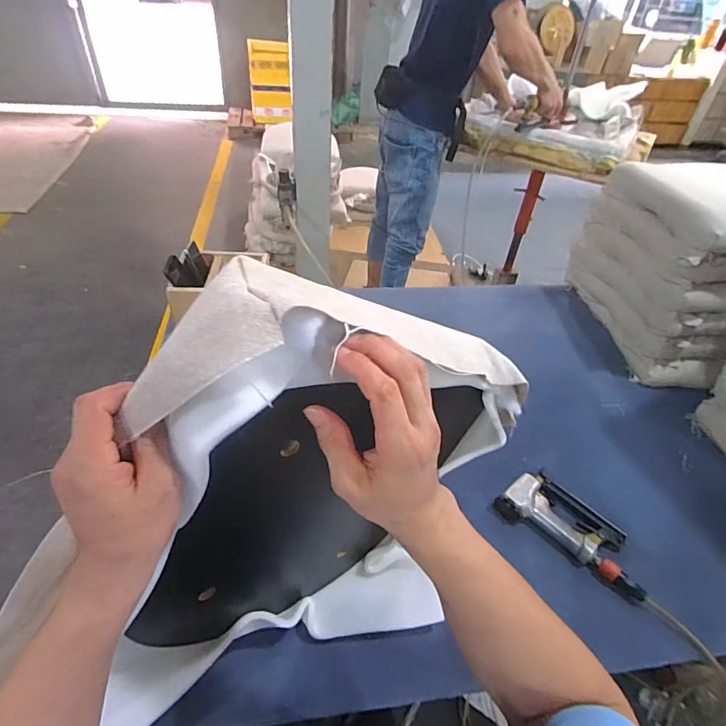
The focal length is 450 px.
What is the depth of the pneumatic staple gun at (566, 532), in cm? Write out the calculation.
Opposite edges: (494, 498), (647, 596)
Physical size ~ 32.3 cm
Size in pixels = sqrt((647 - 494)**2 + (596 - 498)**2) = 182 px
Distance = focal length * physical size / size in pixels = 450 * 32.3 / 182 = 79.9 cm
